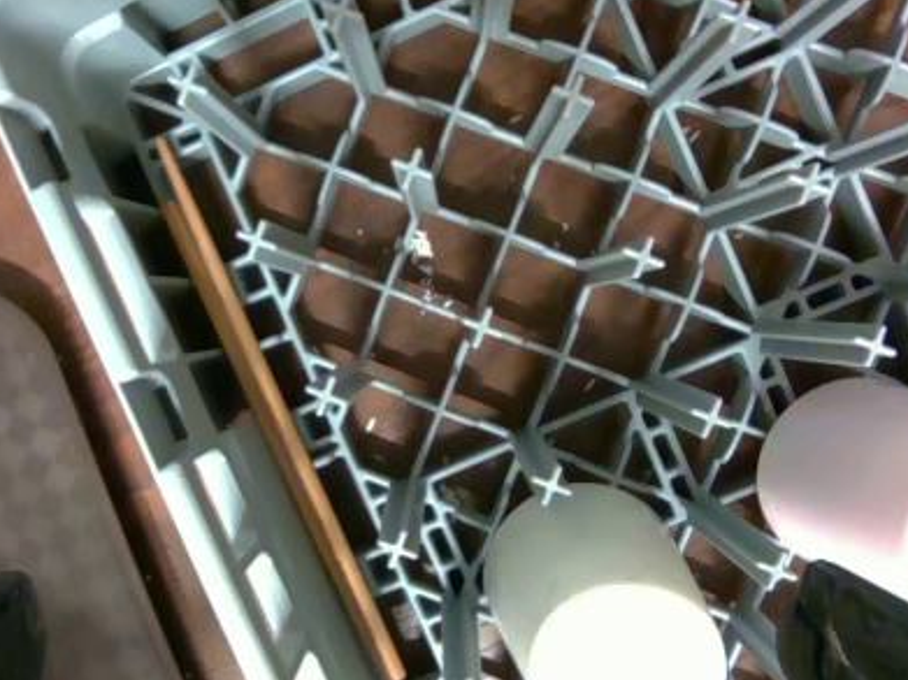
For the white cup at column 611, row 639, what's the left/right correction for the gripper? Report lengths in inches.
Best guess: 2.4 in right.
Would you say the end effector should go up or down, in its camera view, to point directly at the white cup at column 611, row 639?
Go down.
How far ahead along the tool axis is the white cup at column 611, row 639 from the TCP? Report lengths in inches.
The white cup at column 611, row 639: 3.7 in.
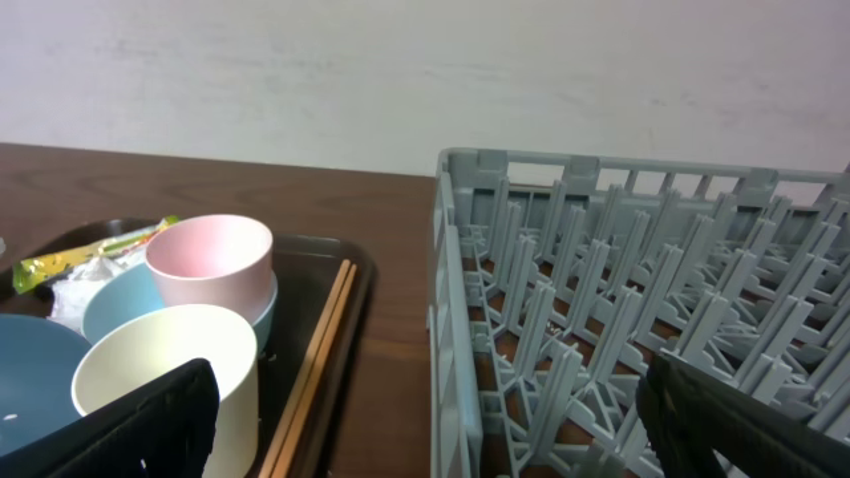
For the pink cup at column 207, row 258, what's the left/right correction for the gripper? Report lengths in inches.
Best guess: 5.9 in left.
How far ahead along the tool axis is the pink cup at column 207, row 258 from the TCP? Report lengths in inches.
The pink cup at column 207, row 258: 7.7 in.
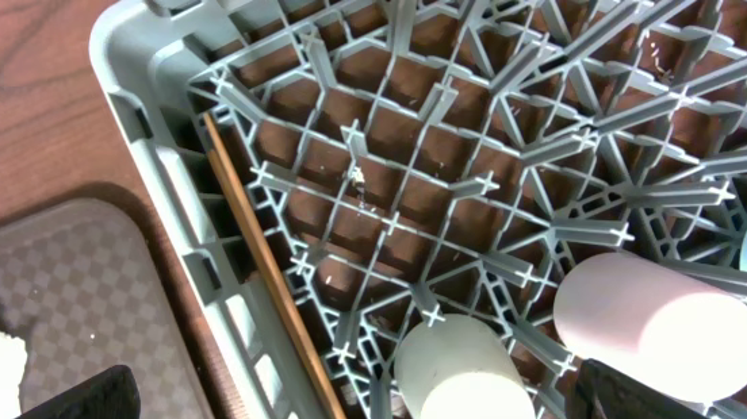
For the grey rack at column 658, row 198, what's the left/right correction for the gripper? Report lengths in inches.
Best guess: 7.7 in right.
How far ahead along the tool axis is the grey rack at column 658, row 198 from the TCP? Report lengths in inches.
The grey rack at column 658, row 198: 7.5 in.
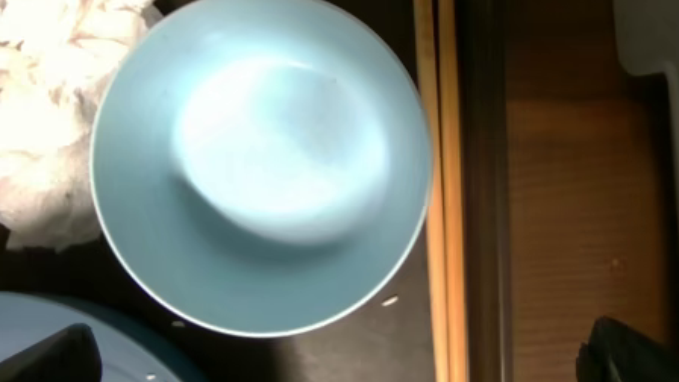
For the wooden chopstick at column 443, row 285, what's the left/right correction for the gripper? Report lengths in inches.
Best guess: 1.9 in right.
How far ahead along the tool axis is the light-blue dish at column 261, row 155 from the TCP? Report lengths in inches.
The light-blue dish at column 261, row 155: 5.1 in.
